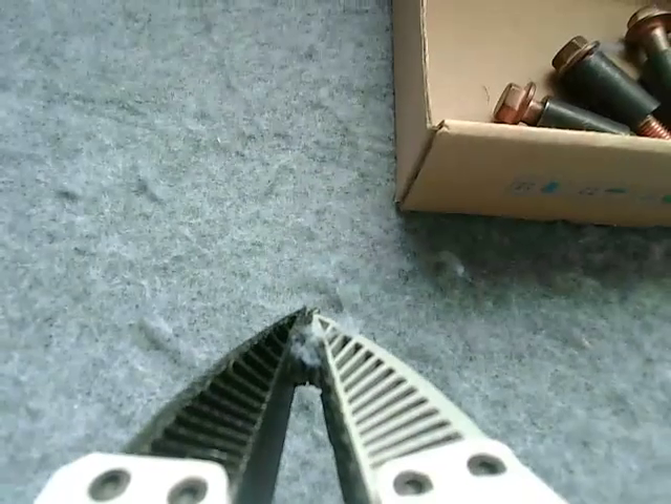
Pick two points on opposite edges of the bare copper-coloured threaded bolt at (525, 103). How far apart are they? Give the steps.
Real size ≈ 1.7 cm
Opposite edges: (498, 102), (543, 104)
Apparent size = √((543 - 498)² + (104 - 102)²) = 45 px
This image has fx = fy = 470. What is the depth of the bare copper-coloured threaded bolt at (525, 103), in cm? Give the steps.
Depth = focal length × real size / apparent size = 470 × 1.7 / 45 = 17.8 cm
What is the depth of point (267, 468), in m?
0.094
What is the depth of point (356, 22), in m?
0.220
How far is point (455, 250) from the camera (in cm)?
17.9
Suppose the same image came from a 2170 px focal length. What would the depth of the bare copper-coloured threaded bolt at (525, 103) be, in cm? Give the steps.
Depth = focal length × real size / apparent size = 2170 × 1.7 / 45 = 82.0 cm
